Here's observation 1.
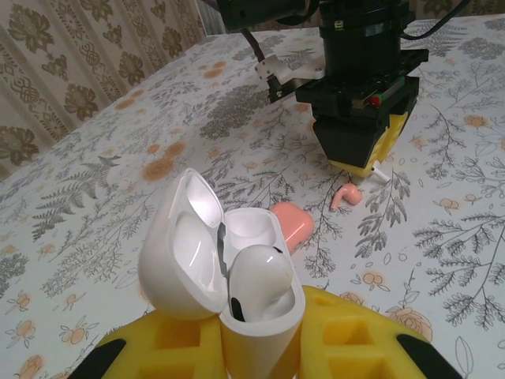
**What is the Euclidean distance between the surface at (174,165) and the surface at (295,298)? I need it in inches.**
14

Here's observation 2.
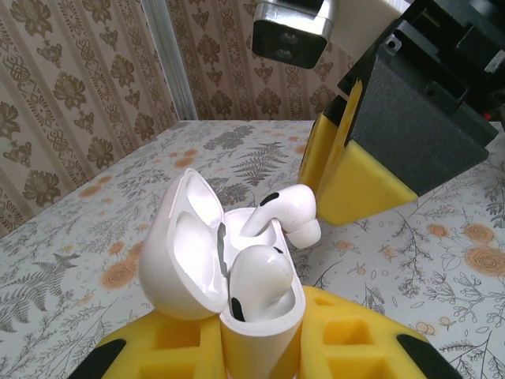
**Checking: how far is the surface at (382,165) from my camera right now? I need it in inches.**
5

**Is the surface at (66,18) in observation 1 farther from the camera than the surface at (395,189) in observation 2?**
yes

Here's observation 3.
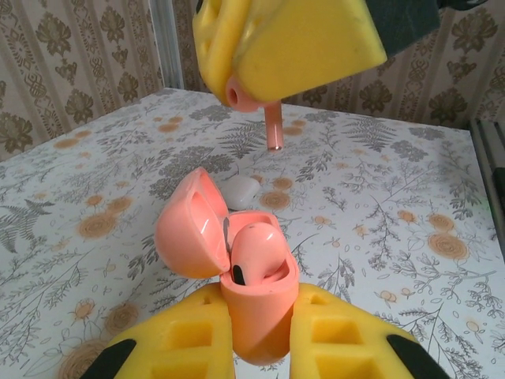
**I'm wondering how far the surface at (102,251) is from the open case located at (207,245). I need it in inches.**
12

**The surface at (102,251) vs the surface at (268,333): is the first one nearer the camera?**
no

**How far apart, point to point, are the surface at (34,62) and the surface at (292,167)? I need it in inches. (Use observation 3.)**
20

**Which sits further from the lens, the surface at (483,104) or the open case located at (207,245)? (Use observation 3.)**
surface at (483,104)

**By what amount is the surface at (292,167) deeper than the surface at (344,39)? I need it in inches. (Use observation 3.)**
16

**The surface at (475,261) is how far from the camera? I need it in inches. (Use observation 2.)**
12

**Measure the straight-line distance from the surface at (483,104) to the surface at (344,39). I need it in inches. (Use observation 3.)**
27

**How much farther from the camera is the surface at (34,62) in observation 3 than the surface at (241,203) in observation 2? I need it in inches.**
4

